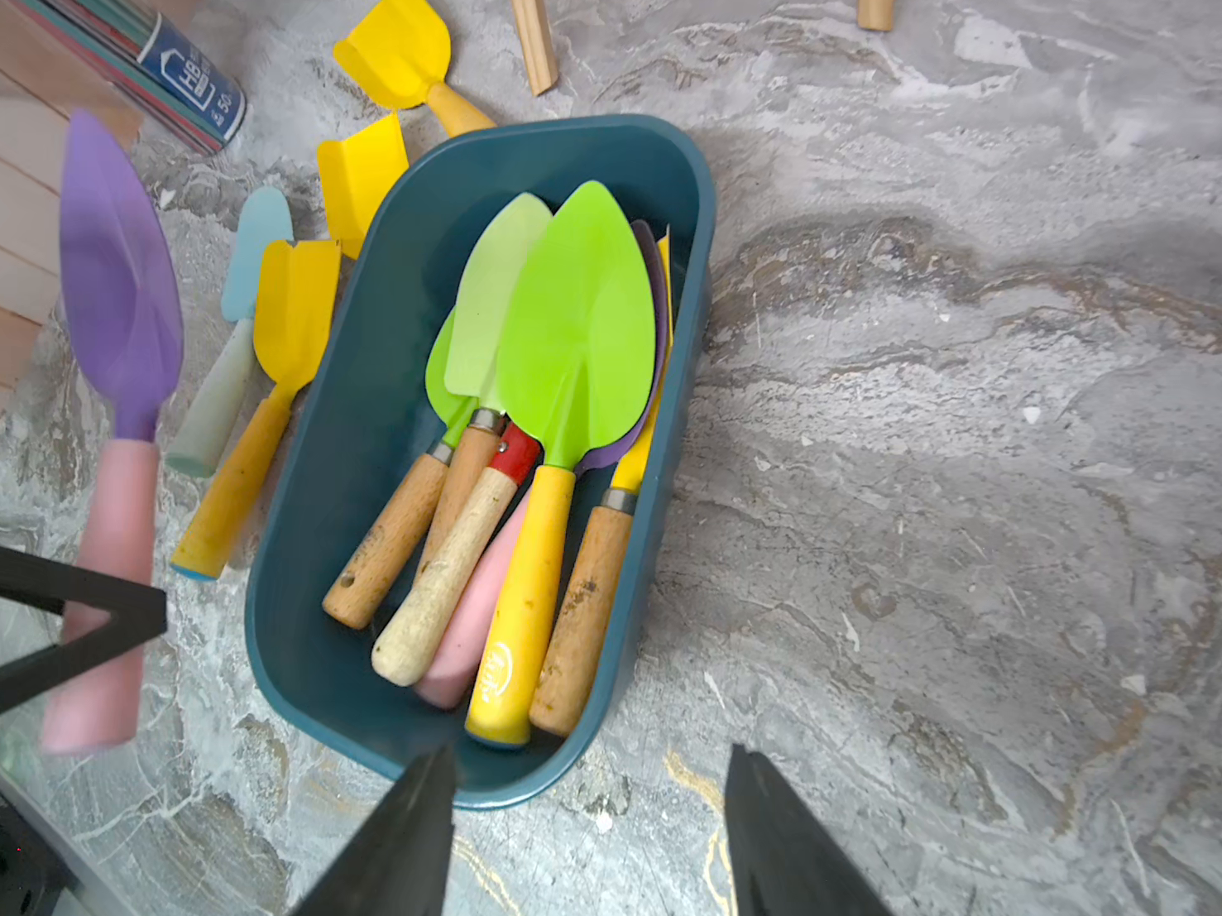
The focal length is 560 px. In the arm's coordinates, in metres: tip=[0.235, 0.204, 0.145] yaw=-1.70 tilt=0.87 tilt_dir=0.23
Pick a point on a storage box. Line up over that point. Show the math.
Storage box: pixel (347, 386)
Spot straight below the gripper: (730, 721)
Gap right in the picture ~ -0.157 m
Gap up in the picture ~ 0.132 m
Picture right, in the arm's axes = (cos(yaw), sin(yaw)) = (cos(-1.70), sin(-1.70)) = (-0.129, -0.992)
Picture up, in the arm's axes = (-sin(yaw), cos(yaw)) = (0.992, -0.129)
Move = gap right * picture right + gap up * picture up = -0.157 * (-0.129, -0.992) + 0.132 * (0.992, -0.129) = (0.151, 0.139) m
Target = tip + move = (0.235, 0.204) + (0.151, 0.139) = (0.386, 0.343) m
Length of the move = sqrt(0.151**2 + 0.139**2) = 0.205 m
Lined up to begin with (within 0.02 m)? 0.205 >= 0.02, so no
